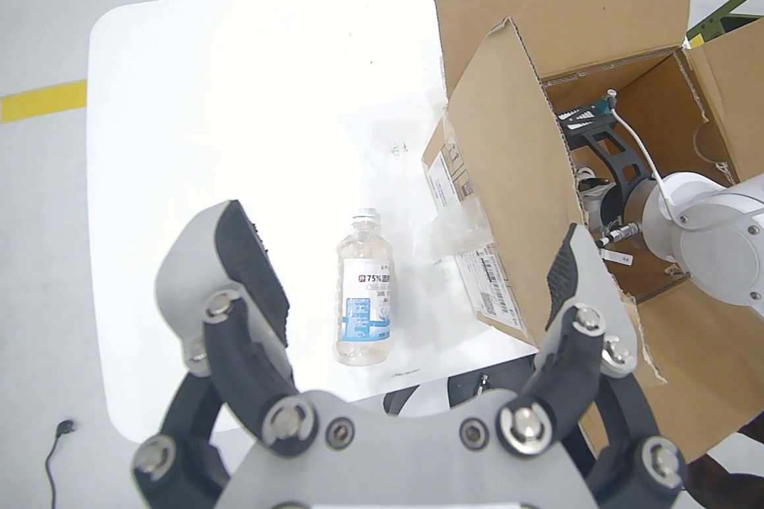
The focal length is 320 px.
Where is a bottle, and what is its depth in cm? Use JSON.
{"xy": [364, 274], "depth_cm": 35.9}
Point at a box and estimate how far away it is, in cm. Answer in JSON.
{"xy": [549, 20], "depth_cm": 26.7}
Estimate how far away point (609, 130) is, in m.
0.32
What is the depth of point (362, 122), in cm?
44.9
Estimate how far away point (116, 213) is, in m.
0.38
